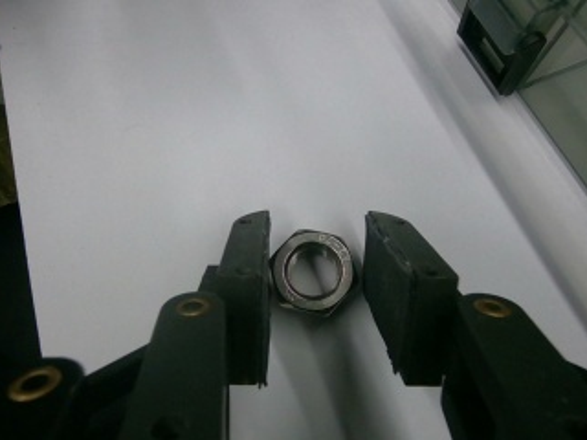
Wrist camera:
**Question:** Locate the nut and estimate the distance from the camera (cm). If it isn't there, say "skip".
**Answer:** (x=314, y=272), 10cm

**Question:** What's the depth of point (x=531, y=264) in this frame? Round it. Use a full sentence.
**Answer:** The camera sees point (x=531, y=264) at a depth of 11cm.

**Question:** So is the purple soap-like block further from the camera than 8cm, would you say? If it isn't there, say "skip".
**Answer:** skip

